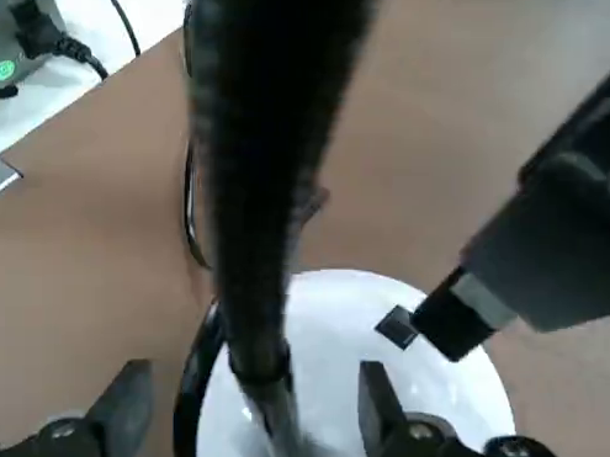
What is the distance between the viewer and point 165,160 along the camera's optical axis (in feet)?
1.02

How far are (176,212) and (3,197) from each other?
0.12m

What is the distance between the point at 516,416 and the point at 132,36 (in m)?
0.40

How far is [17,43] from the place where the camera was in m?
0.37

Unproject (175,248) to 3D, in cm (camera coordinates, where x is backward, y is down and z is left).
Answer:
(-26.8, 1.1, 7.3)

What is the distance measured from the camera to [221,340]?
0.20 meters

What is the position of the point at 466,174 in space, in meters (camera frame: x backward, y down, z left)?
(-0.300, -0.034, -0.100)

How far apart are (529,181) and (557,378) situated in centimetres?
17.3

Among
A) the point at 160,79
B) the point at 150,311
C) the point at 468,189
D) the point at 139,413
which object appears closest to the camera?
the point at 139,413

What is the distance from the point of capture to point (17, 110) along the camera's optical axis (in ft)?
1.16

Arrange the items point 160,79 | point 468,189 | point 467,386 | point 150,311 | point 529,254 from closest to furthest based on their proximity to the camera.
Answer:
point 529,254, point 467,386, point 150,311, point 468,189, point 160,79

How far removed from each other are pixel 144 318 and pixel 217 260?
19.9cm

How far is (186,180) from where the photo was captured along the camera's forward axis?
29.8 cm

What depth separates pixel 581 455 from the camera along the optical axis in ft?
0.67

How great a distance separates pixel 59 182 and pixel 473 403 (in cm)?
26.8

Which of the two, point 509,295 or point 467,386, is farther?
point 467,386

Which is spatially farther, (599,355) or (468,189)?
(468,189)

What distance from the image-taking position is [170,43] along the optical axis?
39.3cm

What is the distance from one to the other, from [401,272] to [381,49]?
8.27 inches

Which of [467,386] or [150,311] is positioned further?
[150,311]

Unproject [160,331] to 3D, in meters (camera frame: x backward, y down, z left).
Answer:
(-0.237, 0.052, 0.073)

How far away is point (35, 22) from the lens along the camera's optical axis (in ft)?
1.24

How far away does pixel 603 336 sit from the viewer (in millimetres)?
234
